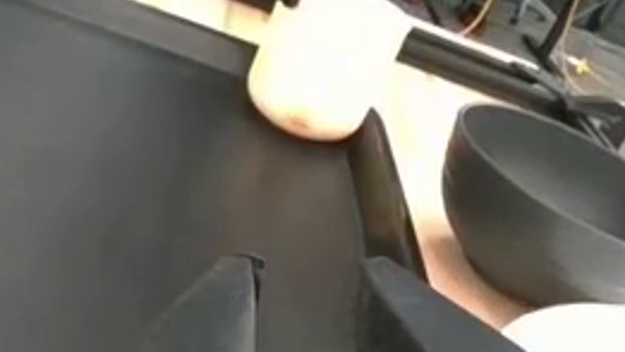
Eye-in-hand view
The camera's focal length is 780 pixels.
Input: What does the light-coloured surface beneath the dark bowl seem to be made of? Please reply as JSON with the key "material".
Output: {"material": "wood"}
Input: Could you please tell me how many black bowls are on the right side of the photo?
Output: There is one black bowl on the right side.
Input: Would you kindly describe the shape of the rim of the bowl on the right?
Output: Round, curved rim
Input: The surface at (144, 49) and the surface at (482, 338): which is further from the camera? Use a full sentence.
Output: Comparing how far the surface at (144, 49) and the surface at (482, 338) are from the camera, the farther is the surface at (144, 49).
